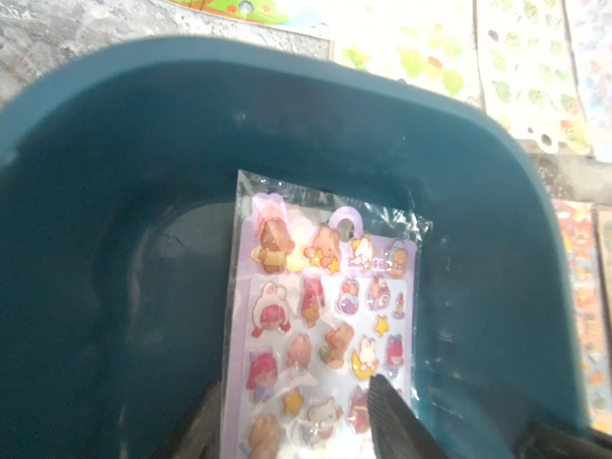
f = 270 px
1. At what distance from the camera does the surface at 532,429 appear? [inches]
3.8in
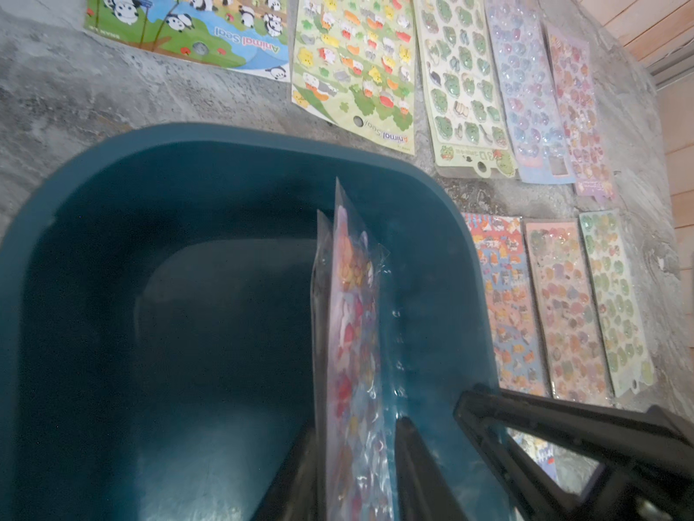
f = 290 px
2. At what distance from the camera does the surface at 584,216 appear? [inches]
12.1in
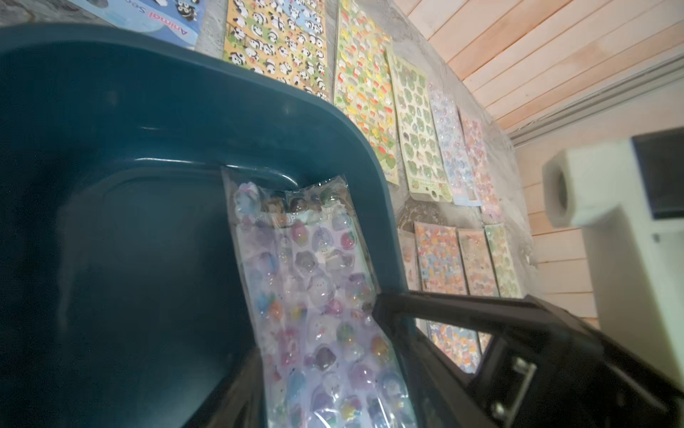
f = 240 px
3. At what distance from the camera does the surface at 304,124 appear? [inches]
5.1in
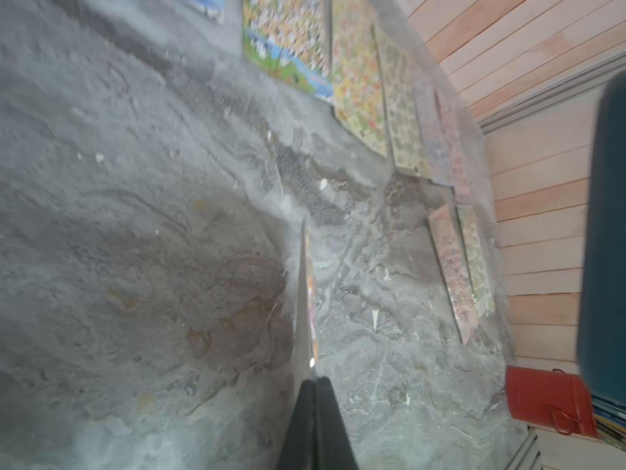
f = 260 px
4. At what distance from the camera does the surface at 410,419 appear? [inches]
10.3in
